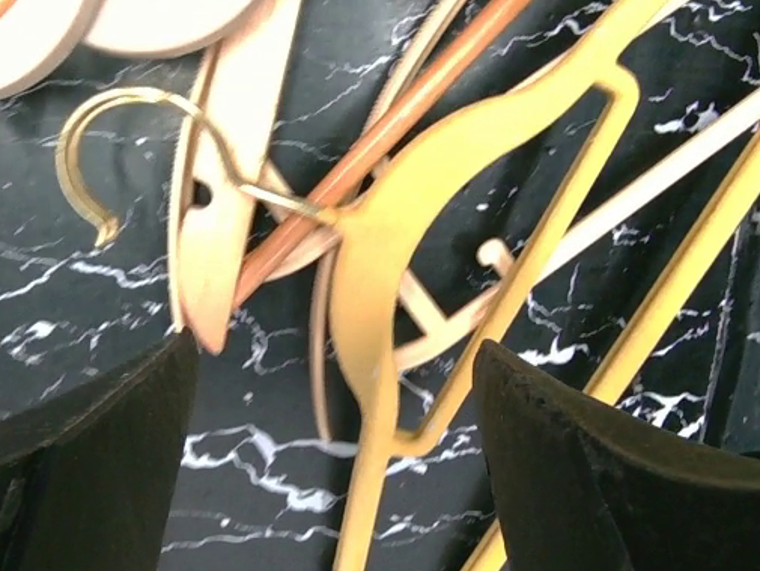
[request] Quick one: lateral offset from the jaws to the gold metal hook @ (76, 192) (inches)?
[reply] left by 3.5
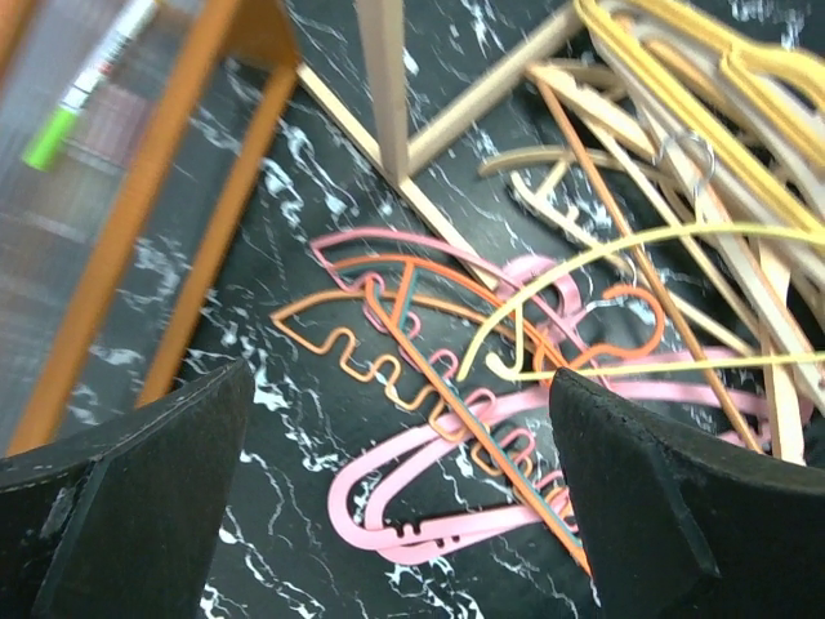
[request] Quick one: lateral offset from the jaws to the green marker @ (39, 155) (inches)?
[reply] left by 9.1
